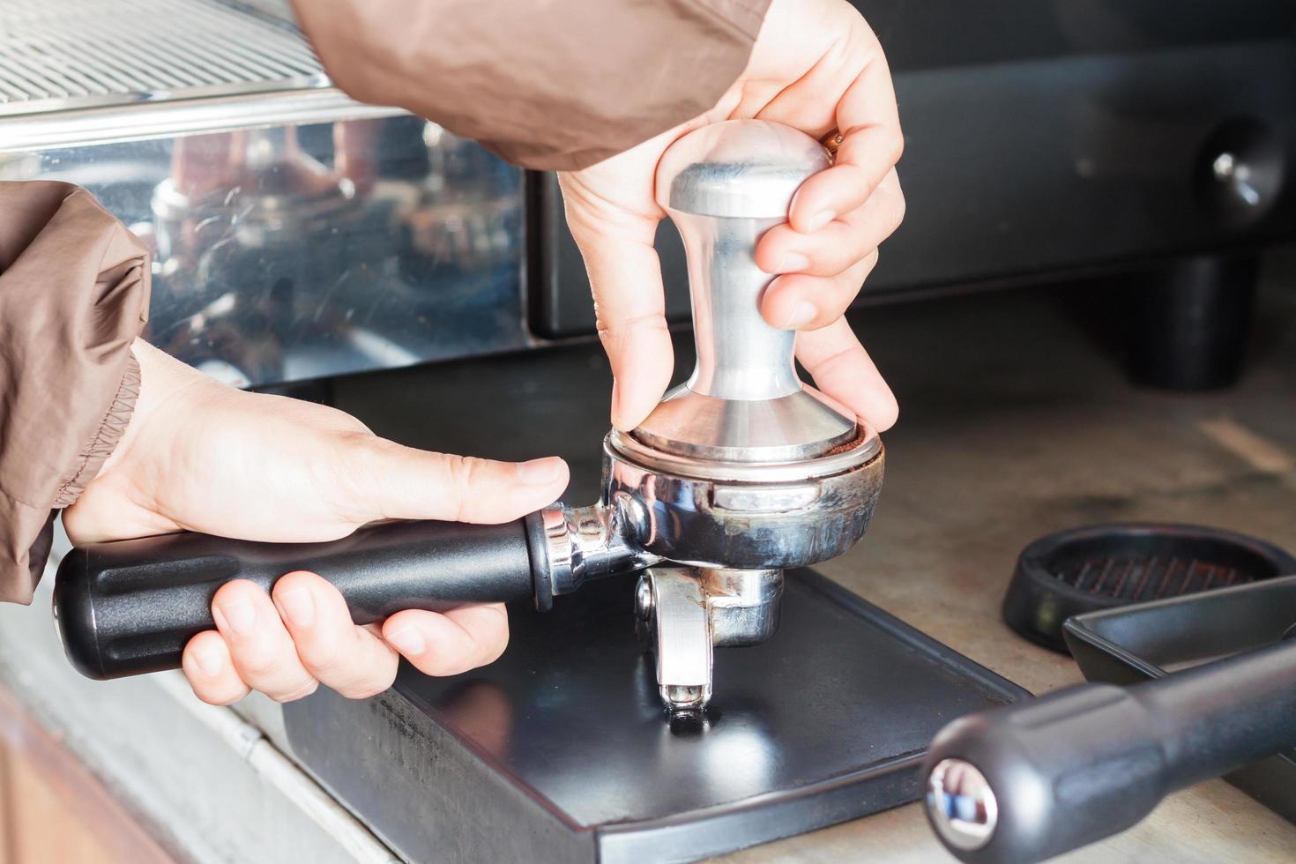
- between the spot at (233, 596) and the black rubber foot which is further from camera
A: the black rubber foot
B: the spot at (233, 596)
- A
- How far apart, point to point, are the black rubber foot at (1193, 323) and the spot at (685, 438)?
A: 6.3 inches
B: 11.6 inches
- B
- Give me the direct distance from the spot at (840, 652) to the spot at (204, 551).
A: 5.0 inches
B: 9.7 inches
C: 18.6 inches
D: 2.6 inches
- A
